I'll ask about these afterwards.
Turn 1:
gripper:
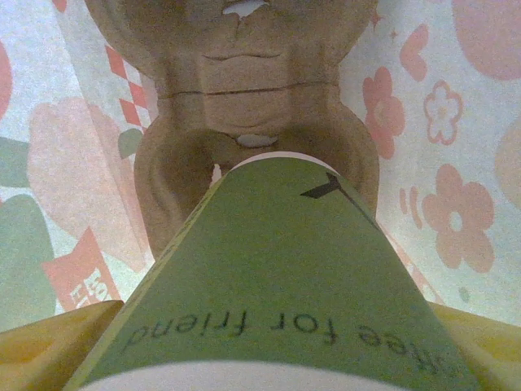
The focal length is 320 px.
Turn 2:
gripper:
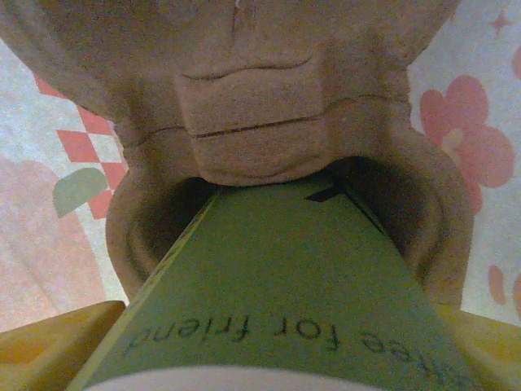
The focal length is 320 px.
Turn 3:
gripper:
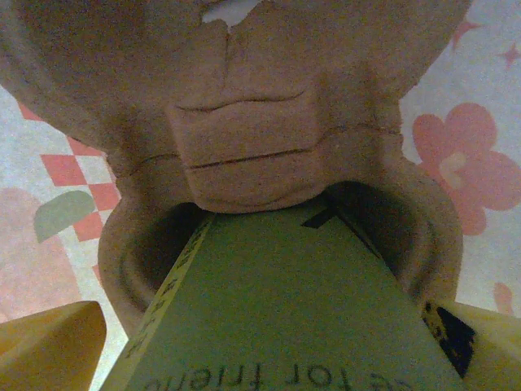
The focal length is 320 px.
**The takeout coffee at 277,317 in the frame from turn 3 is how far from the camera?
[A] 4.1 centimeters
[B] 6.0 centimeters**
[B]

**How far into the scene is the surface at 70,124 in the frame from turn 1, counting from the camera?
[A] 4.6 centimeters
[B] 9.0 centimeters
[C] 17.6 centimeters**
[C]

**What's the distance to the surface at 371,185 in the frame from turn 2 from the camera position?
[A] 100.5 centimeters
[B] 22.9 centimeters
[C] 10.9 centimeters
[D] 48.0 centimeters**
[C]

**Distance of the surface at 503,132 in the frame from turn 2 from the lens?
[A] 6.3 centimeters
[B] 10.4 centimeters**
[B]

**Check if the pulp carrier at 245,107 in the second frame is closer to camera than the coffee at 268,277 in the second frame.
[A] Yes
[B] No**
[B]

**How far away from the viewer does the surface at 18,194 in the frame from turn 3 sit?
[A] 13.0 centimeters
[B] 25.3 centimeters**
[A]

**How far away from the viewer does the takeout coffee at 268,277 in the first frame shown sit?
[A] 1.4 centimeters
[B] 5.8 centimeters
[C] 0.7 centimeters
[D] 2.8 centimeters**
[B]

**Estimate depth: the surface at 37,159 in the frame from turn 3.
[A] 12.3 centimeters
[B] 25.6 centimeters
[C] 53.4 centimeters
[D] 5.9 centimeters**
[A]

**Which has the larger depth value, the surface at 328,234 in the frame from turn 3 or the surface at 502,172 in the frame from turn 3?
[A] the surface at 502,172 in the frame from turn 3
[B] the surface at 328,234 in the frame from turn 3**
[A]

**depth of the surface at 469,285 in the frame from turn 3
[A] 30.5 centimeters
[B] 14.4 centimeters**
[B]

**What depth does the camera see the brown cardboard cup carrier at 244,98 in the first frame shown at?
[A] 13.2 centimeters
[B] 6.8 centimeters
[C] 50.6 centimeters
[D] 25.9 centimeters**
[A]

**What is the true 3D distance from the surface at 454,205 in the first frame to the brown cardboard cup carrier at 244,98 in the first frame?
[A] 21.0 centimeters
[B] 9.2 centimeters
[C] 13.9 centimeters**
[C]

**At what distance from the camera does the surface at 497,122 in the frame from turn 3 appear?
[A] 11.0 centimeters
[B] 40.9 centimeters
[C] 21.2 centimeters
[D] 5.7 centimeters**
[A]

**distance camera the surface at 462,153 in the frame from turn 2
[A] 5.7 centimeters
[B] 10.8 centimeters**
[B]

